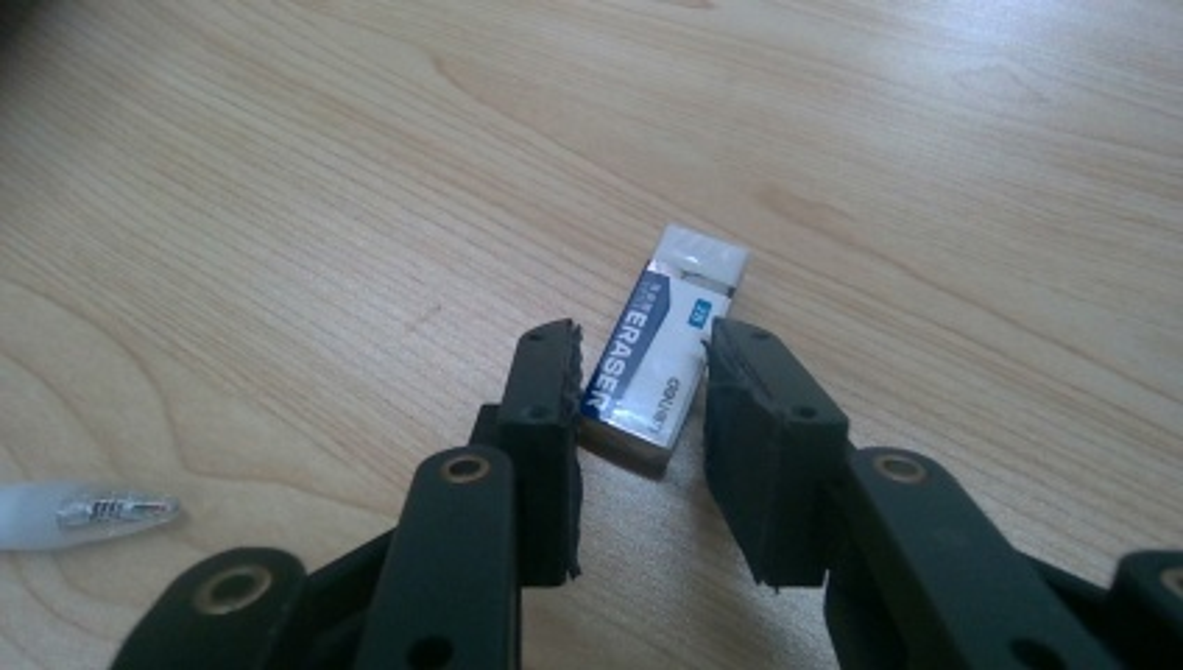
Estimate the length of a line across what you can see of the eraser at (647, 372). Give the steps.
Actual size ≈ 3.9 cm
Edge pixels: (618, 449), (701, 236)
Size in pixels = √((701 - 618)² + (449 - 236)²) = 229 px
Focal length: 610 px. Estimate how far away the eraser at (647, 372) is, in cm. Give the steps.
Distance from the camera = focal length × actual size / size in pixels = 610 × 3.9 / 229 = 10.4 cm
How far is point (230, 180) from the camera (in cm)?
14.2
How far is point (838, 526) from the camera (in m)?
0.07
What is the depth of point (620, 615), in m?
0.10
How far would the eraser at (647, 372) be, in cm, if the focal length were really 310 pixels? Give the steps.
Distance from the camera = focal length × actual size / size in pixels = 310 × 3.9 / 229 = 5.3 cm
